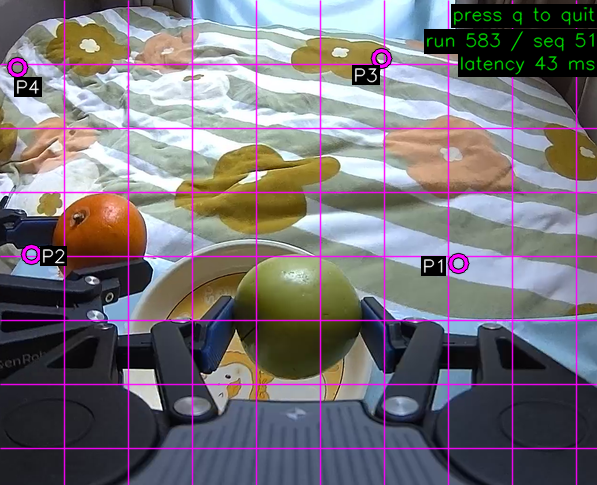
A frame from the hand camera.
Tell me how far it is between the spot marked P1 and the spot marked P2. 623 millimeters
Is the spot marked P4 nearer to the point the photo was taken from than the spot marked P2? no
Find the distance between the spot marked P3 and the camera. 886 millimeters
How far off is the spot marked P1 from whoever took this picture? 538 millimeters
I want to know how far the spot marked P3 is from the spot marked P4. 1176 millimeters
